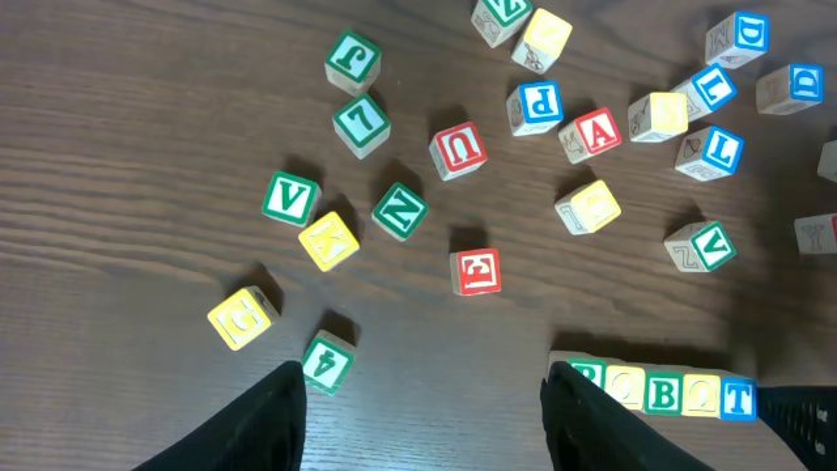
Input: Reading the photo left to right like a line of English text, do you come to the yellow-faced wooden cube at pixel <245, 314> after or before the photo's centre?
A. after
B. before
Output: B. before
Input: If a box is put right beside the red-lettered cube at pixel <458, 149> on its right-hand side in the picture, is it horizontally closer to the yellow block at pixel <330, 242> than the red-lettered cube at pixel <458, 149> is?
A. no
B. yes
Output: A. no
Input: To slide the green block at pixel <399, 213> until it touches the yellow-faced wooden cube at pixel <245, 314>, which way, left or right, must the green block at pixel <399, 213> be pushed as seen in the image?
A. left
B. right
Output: A. left
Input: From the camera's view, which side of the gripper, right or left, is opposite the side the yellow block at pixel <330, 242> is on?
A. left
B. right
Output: B. right
